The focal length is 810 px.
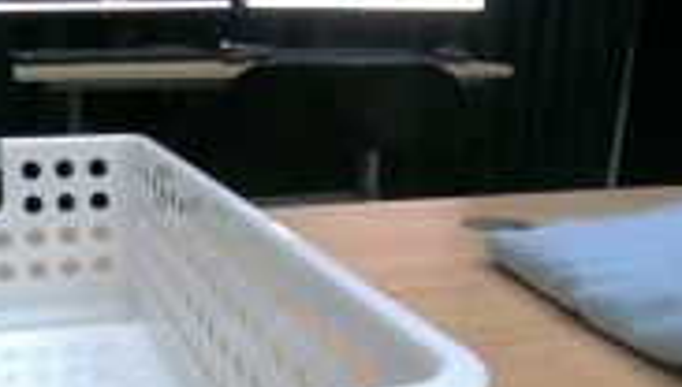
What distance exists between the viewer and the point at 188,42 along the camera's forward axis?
6.479 feet

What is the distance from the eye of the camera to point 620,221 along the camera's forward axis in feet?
1.505

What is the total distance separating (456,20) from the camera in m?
2.358

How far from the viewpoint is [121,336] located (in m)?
0.345

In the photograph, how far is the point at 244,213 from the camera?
0.229 metres

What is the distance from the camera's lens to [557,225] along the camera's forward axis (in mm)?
471

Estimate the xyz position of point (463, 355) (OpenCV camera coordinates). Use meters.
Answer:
(0.021, 0.028, 0.142)

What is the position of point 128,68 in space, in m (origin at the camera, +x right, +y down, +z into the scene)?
(-0.393, -0.229, 1.474)

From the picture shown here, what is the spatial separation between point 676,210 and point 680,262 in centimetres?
10.1

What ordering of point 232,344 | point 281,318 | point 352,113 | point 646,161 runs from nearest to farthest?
1. point 281,318
2. point 232,344
3. point 352,113
4. point 646,161

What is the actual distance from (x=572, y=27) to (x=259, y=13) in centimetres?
114.6

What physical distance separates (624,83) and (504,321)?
2.537m

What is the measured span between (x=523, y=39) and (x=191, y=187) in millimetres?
2426

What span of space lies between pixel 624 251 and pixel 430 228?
17.6cm

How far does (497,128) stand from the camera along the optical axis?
2.606m

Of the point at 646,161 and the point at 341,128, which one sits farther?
the point at 646,161

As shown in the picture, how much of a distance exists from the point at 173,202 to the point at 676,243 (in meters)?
0.249

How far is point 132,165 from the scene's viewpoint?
1.180 feet

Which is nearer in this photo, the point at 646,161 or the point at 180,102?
the point at 180,102

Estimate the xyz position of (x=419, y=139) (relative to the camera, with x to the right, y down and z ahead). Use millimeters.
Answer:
(127, -89, 1417)

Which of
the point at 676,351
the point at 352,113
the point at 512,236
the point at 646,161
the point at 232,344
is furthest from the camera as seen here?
the point at 646,161

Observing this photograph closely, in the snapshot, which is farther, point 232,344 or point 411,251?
point 411,251

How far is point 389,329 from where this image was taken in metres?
0.156
